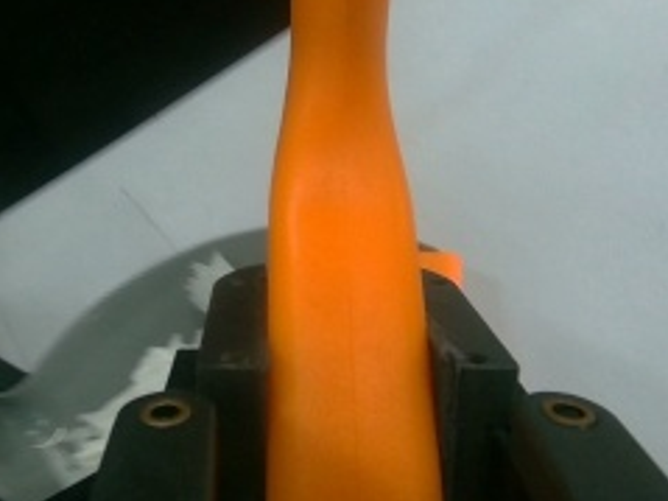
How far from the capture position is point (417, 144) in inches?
12.49

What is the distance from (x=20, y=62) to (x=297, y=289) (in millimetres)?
942

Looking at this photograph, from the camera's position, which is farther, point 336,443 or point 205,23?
point 205,23

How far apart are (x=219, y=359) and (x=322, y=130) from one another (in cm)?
4.2

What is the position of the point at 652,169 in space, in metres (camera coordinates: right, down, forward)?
(0.134, -0.034, 0.272)

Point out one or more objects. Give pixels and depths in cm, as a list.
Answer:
- orange handle (342, 228): 9.1 cm

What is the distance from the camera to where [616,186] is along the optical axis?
0.270 metres

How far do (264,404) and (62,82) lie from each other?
0.957m

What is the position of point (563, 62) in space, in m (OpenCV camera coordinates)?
(0.118, -0.097, 0.334)

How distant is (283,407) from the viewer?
0.260ft

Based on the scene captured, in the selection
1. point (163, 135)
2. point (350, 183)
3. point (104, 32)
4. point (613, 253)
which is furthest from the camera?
point (104, 32)

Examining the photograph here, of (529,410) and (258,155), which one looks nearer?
(529,410)

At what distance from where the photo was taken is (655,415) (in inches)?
7.99

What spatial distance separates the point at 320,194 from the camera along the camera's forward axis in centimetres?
9.4

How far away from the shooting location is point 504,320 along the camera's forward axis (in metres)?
0.238

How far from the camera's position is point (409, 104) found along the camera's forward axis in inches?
13.43

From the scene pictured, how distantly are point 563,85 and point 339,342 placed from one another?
0.281m

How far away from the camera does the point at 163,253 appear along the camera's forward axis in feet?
1.007
